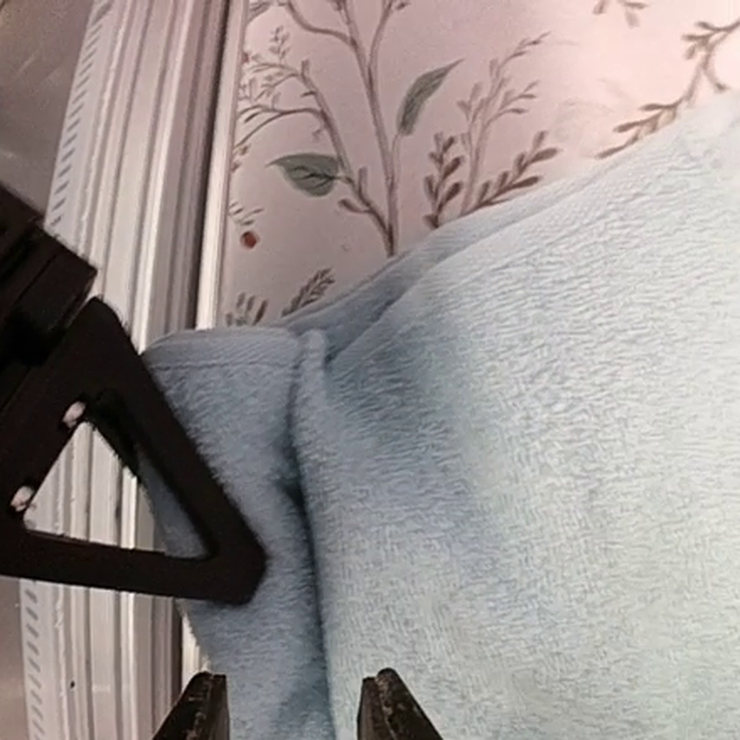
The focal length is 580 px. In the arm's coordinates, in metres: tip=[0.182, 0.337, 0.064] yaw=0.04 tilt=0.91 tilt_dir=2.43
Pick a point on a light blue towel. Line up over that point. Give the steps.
Light blue towel: at (521, 467)
Going straight down, the gripper lands at: (420, 637)
Offset right in the picture ≈ 0.024 m
Offset up in the picture ≈ 0.040 m
Picture right, in the arm's axes = (cos(yaw), sin(yaw)) = (cos(0.04), sin(0.04)) = (0.999, 0.040)
Picture up, in the arm's axes = (-sin(yaw), cos(yaw)) = (-0.040, 0.999)
Move = offset right * picture right + offset up * picture up = 0.024 * (0.999, 0.040) + 0.040 * (-0.040, 0.999) = (0.022, 0.041) m
New position = tip + move = (0.182, 0.337) + (0.022, 0.041) = (0.204, 0.378) m
Length of the move = sqrt(0.022^2 + 0.041^2) = 0.047 m
Lined up before moving (within 0.02 m)? 0.047 >= 0.02, so no
